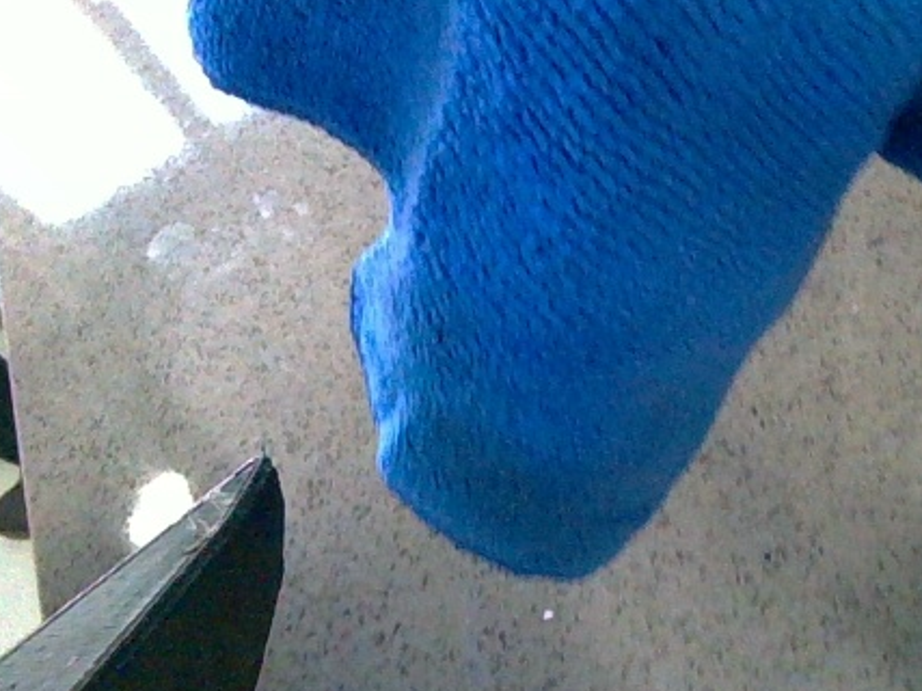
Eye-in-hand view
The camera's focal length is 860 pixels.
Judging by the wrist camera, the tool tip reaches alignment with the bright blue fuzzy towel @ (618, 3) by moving up.
